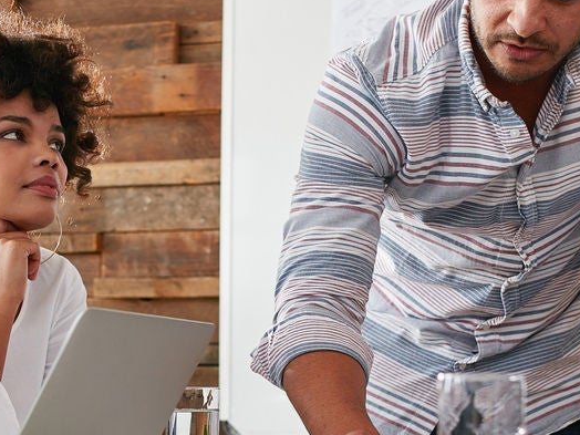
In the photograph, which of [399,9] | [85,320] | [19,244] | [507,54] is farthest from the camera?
[399,9]

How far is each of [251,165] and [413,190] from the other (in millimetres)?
1607

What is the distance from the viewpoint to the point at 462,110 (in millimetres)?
1971

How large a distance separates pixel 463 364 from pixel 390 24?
1.47 ft

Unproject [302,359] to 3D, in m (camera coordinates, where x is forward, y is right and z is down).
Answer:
(1.75, 0.01, 0.16)

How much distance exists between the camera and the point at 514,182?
6.51 ft

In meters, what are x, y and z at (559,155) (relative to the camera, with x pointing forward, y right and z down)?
(1.99, 0.34, -0.08)

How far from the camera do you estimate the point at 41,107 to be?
7.97ft

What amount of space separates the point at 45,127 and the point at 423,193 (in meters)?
0.69

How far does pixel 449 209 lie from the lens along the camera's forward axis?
79.7 inches

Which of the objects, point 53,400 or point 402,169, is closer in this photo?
point 53,400

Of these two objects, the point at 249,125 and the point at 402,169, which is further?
the point at 249,125

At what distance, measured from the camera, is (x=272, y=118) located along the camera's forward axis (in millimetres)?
3592

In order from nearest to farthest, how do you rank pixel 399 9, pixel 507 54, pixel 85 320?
1. pixel 85 320
2. pixel 507 54
3. pixel 399 9

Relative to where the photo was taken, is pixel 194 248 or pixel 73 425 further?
pixel 194 248

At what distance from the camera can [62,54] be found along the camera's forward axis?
8.41 feet

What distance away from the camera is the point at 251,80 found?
3.62 metres

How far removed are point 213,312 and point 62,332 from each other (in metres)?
1.36

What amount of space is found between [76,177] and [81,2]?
1230 millimetres

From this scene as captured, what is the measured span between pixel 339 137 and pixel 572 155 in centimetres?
30

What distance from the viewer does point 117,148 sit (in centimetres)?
385

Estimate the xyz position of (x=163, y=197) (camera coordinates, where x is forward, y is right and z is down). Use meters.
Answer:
(3.79, -0.31, -0.05)

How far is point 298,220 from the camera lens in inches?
74.9
